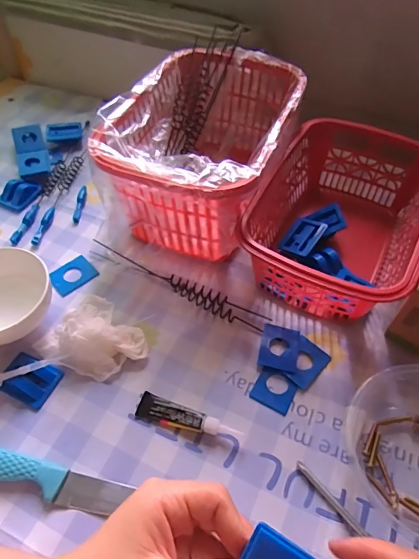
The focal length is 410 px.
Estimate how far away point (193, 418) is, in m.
0.307
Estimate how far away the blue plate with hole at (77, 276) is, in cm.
39.8
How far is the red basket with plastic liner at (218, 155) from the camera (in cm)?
42.3
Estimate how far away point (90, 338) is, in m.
0.326
